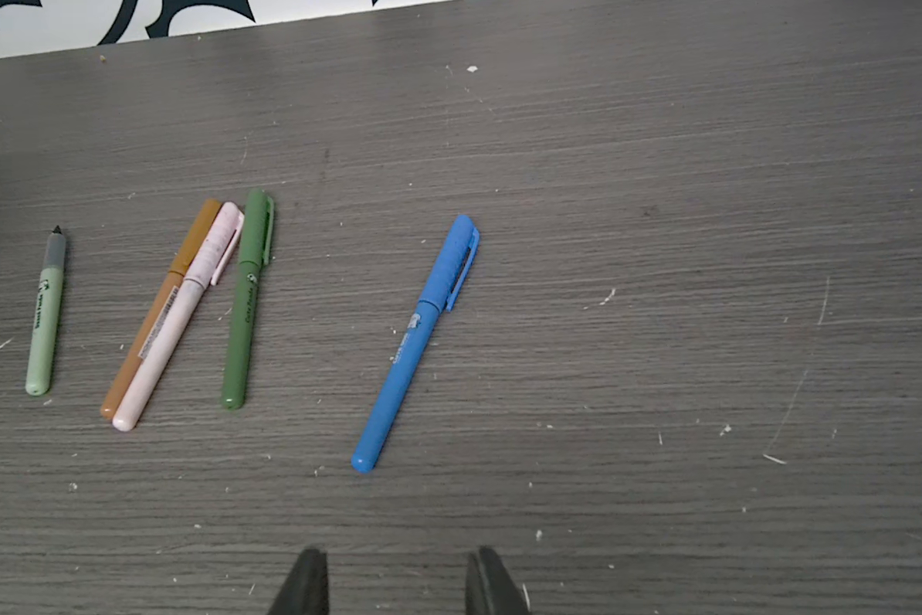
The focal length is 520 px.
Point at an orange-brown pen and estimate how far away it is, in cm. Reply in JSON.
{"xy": [209, 207], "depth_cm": 33.0}
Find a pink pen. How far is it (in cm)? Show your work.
Location: (204, 272)
Opposite edges: (114, 427), (238, 208)
Span in the image = √((238 − 114)² + (427 − 208)²) = 252 px
Physical span ≈ 13.5 cm
Distance from the camera = focal length × physical span ÷ span in the image = 520 × 13.5 ÷ 252 = 27.9 cm
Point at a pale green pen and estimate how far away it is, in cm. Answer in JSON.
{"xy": [49, 284], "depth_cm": 31.4}
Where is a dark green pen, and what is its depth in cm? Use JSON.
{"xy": [255, 242], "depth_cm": 30.6}
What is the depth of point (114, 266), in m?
0.328
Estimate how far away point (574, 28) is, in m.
0.408
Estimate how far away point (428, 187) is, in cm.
32.6
